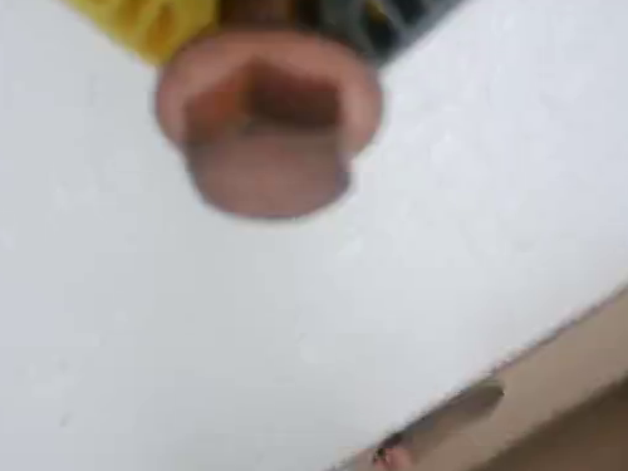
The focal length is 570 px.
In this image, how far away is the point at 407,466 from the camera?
0.317 m

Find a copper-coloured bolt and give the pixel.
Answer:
[266, 132]

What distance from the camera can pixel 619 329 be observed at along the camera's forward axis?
307 mm

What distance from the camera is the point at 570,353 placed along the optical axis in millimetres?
310

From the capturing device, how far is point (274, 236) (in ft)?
1.145

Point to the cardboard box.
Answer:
[597, 412]
